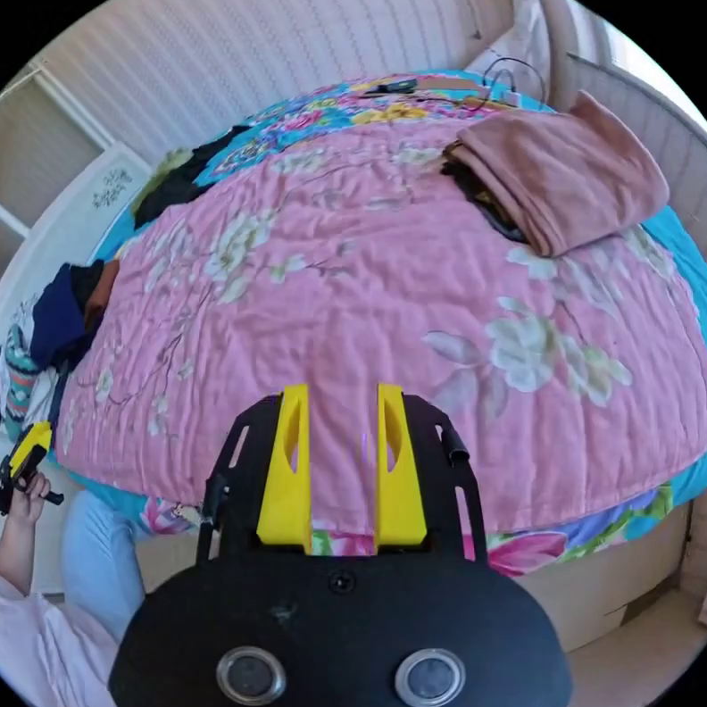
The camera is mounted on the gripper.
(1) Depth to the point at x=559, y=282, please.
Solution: 242mm
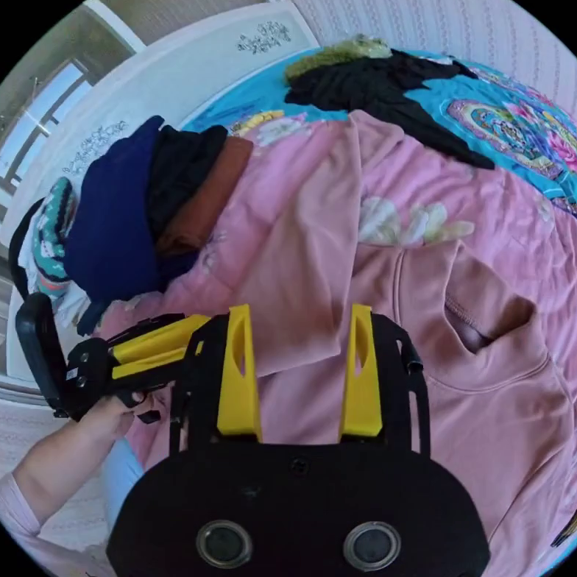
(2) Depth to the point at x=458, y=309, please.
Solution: 168mm
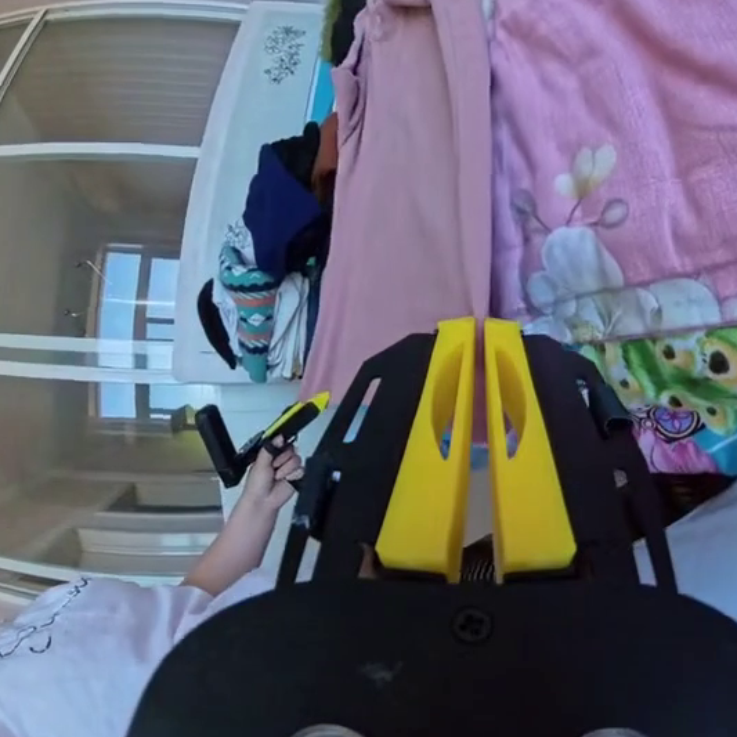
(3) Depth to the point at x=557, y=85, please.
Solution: 183mm
